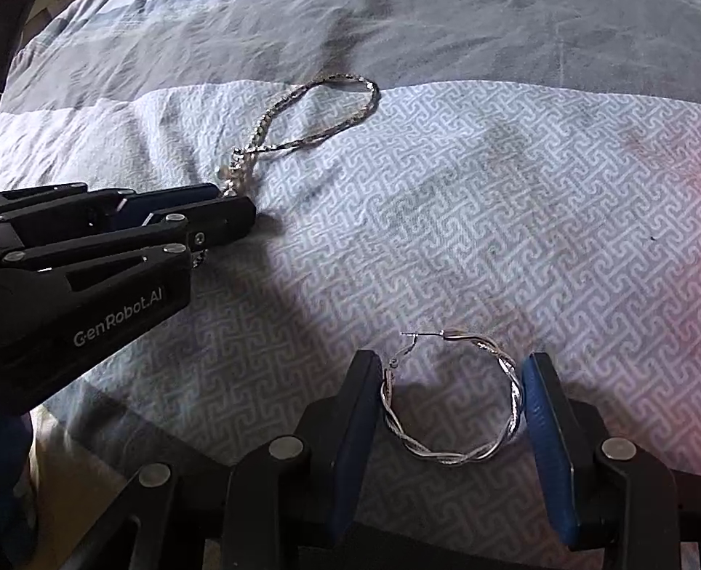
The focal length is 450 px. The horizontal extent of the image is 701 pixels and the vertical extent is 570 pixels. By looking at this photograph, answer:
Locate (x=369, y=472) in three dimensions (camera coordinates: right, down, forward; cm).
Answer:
(0.3, 5.2, 11.7)

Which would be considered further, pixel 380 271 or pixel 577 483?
pixel 380 271

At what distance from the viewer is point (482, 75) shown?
0.19 metres

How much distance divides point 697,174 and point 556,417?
0.12 meters

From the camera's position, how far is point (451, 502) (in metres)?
0.11

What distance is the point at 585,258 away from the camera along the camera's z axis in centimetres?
12.6

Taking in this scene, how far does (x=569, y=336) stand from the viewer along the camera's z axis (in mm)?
116

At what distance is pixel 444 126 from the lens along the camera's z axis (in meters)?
0.17

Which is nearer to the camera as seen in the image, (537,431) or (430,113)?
(537,431)

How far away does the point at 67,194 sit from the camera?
16.1 centimetres

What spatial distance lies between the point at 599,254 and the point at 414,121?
9.9 cm

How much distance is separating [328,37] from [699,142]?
0.21 m

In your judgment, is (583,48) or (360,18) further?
(360,18)

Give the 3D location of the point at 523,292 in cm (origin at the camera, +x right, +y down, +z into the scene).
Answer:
(5.2, 0.3, 12.7)

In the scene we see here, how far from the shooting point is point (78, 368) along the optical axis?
3.79 inches

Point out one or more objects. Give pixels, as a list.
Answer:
- twisted silver hoop earring (453, 400)

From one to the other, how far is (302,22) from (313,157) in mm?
148

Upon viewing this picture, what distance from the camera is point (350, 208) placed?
0.17 meters
